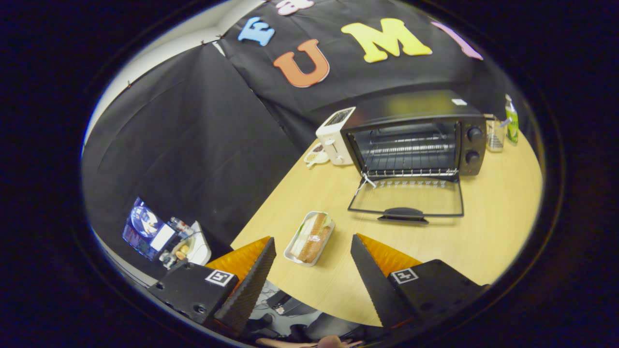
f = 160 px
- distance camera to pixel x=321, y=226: 30.5 centimetres
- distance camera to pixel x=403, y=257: 9.1 centimetres
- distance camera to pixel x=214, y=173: 83.8 centimetres
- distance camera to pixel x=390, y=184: 41.7 centimetres
